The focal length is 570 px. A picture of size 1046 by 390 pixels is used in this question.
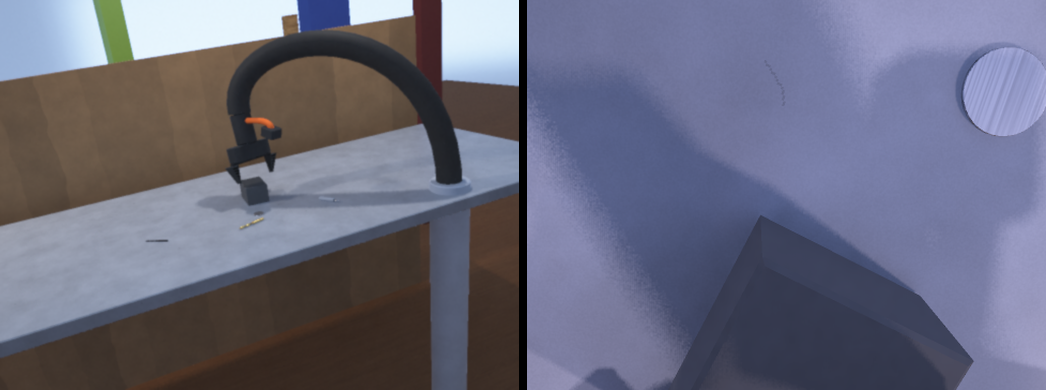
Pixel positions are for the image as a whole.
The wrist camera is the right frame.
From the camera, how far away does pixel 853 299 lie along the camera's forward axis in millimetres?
130

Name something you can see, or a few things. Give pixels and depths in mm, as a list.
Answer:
- block [805, 368]: 129 mm
- coin [1005, 91]: 166 mm

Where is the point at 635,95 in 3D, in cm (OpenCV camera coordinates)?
(-4.2, -2.8, 16.2)

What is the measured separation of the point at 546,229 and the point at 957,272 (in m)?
0.124

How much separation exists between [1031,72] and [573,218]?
0.453 ft

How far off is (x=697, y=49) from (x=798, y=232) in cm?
6.0

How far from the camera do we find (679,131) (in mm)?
165

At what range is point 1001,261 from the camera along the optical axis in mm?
177

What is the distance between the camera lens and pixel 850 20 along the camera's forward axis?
16.2cm

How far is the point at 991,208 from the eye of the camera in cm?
17.4

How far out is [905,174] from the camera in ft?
0.559

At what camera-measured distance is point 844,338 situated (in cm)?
12.8

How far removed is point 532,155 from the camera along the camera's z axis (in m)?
0.164

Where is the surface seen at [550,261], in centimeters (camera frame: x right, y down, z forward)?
(-7.0, 2.0, 16.9)

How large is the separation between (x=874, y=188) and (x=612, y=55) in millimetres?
83
